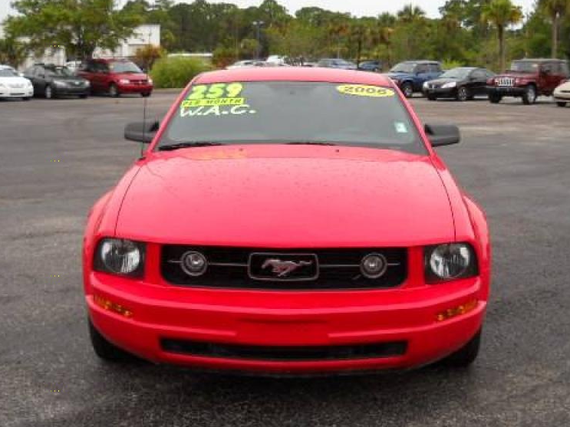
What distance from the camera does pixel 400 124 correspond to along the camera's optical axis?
188 inches

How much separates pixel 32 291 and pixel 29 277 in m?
0.40

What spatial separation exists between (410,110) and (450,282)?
5.92 feet

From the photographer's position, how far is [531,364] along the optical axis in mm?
4114

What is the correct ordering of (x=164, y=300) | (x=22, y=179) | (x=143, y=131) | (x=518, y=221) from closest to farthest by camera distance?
1. (x=164, y=300)
2. (x=143, y=131)
3. (x=518, y=221)
4. (x=22, y=179)

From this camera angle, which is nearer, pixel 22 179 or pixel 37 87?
pixel 22 179

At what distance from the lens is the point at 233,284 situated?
327 centimetres

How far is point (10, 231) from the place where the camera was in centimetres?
726

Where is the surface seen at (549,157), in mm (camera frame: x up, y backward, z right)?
(962, -13783, 4546)

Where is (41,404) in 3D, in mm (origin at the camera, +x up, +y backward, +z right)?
(-836, -3566, -1065)

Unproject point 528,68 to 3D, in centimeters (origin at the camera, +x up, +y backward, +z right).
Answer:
(591, -3260, 992)

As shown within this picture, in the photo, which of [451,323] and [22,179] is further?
[22,179]

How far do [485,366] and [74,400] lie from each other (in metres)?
2.00

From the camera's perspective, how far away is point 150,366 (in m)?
4.02

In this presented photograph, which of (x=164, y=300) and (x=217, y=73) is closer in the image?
(x=164, y=300)

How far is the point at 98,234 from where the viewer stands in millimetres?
3546

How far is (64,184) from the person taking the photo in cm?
1019

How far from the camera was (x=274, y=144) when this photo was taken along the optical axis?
4389mm

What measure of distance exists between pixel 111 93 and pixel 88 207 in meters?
28.5

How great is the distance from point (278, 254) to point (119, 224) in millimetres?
754

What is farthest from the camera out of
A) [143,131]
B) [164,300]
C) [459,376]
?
[143,131]

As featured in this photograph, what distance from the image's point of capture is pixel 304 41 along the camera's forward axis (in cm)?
7585

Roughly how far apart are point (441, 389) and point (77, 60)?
141 feet
